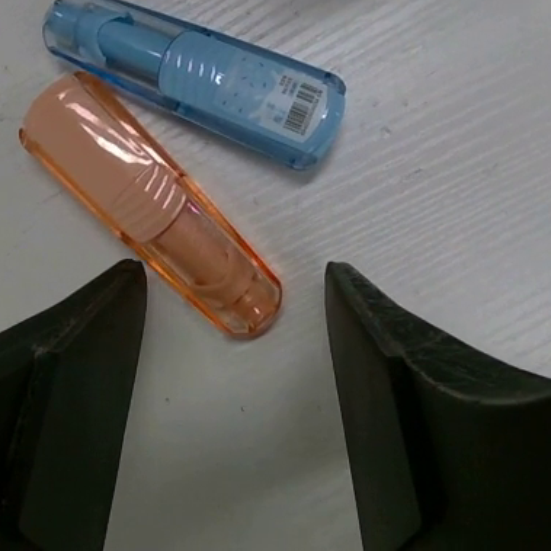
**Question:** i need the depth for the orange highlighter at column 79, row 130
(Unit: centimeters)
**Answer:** 15.1 centimeters

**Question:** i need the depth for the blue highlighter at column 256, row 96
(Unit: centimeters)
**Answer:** 14.7 centimeters

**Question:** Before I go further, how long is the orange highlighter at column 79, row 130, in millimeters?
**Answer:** 88 millimeters

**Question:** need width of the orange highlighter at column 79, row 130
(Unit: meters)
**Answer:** 0.024 meters

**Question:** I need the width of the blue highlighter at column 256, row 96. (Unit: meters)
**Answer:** 0.024 meters

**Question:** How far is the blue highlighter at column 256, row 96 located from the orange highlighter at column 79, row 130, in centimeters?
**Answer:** 4.8 centimeters

